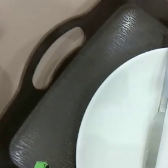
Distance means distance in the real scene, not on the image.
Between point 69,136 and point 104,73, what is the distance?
0.275 ft

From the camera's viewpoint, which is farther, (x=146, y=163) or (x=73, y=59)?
(x=73, y=59)

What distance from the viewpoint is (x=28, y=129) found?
0.238 m

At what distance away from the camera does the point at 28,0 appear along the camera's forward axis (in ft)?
0.916

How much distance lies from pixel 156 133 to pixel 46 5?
212mm

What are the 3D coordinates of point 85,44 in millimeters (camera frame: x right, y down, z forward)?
(1, -48, 264)

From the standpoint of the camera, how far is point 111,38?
26.7cm

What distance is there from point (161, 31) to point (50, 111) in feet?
0.566

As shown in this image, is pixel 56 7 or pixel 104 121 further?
pixel 56 7

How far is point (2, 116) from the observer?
21.9 centimetres

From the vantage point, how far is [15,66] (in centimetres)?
26.0

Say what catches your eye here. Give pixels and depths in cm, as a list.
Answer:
- knife (161, 114): 23.3 cm

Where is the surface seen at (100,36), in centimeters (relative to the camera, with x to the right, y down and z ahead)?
(1.9, -5.8, 26.7)

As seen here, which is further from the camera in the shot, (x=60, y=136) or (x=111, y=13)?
(x=111, y=13)

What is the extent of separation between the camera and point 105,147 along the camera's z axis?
0.223 metres

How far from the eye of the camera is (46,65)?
0.261 metres

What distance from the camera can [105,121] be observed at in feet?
0.745

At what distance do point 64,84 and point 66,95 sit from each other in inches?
0.50
